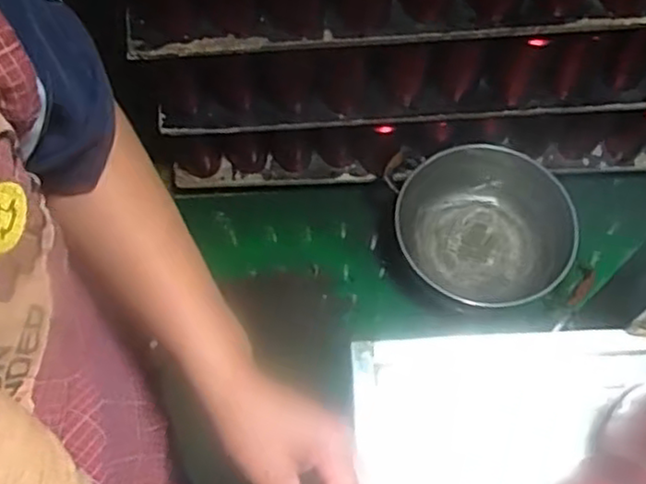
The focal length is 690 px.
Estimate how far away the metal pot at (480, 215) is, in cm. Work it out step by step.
Edges: (393, 222), (578, 222)
Actual size: about 36.2 cm
Size in pixels = 578 - 393 = 185 px
Depth = focal length * actual size / size in pixels = 690 * 36.2 / 185 = 135.0 cm
